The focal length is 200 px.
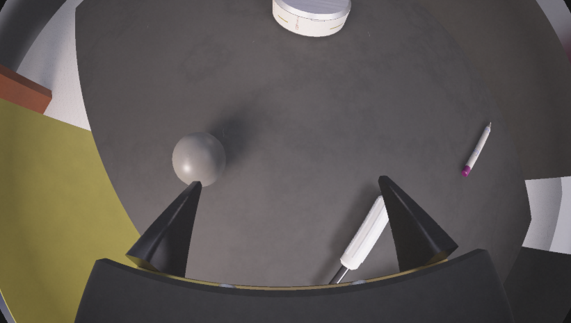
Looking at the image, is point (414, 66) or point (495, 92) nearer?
point (414, 66)

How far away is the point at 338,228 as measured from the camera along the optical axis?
0.17 meters

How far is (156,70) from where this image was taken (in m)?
0.17

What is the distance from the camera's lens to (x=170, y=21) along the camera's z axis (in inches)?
7.11

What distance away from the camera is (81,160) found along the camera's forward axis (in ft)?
1.42

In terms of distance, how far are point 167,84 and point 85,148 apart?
699mm

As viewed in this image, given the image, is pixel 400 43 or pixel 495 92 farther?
pixel 495 92

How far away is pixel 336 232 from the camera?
0.17 metres

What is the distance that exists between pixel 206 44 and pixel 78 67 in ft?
0.80

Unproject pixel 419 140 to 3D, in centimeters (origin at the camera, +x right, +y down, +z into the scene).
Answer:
(14.4, -2.2, 18.0)

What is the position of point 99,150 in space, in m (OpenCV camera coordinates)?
(-0.215, -0.012, 0.160)

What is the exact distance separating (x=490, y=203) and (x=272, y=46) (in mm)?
366

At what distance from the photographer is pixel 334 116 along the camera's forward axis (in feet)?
0.58

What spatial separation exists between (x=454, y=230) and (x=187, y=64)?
0.36 meters

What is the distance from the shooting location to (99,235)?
14.15 inches

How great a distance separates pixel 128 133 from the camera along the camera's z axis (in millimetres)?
164
